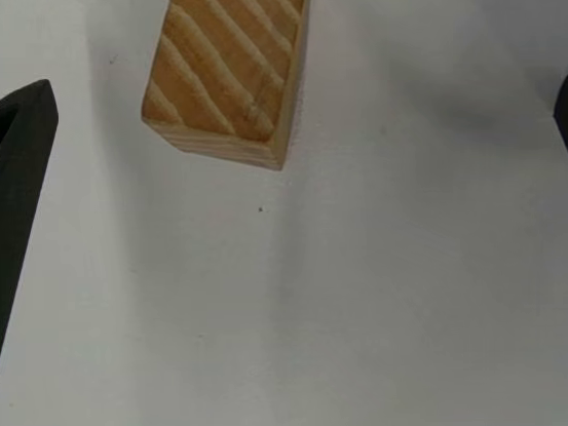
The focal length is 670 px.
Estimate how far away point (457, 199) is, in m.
0.142
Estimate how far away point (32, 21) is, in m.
0.142
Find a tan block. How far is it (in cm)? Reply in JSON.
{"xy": [226, 68], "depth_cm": 11.9}
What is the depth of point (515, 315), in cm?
15.6
